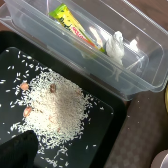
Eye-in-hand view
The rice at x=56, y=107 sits 21.2cm from the gripper's fingertips.
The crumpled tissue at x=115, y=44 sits 26.0cm from the gripper's fingertips.
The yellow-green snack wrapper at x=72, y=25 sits 28.6cm from the gripper's fingertips.
